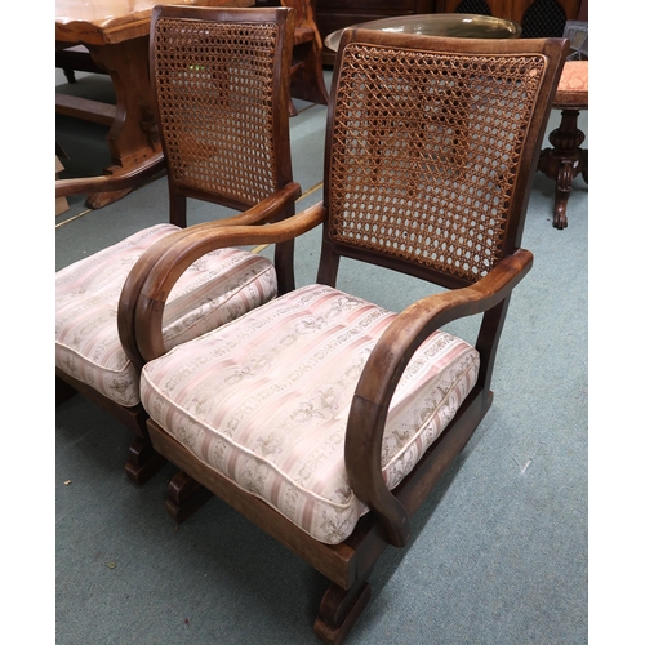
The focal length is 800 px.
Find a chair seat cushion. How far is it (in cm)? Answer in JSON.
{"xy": [301, 401], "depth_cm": 139.3}
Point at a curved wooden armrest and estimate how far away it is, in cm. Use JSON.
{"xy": [394, 370], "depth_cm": 119.7}
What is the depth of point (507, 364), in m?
2.019
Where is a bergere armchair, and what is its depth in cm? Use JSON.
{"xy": [346, 359], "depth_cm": 148.1}
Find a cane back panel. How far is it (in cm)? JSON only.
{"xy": [428, 154], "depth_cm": 155.1}
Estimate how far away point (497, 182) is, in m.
1.459
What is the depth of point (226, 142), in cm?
182.3
